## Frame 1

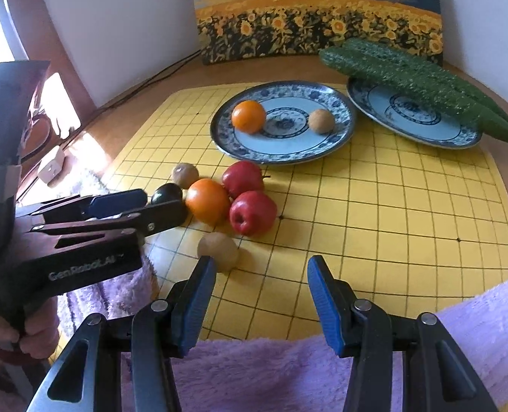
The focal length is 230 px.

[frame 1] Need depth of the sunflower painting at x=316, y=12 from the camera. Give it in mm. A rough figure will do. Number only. 298
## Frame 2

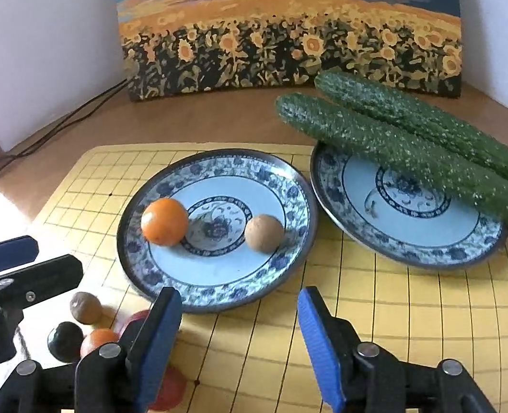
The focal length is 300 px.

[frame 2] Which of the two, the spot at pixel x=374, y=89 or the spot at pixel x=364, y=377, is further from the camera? spot at pixel x=374, y=89
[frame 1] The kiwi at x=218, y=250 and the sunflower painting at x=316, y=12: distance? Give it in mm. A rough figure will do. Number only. 427
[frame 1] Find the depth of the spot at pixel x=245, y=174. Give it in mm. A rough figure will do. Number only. 162
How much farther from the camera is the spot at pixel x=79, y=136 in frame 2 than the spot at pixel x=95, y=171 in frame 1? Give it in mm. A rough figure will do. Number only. 107
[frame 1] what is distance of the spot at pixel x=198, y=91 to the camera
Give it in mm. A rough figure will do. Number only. 328
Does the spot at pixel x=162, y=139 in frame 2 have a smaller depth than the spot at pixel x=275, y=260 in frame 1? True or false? false
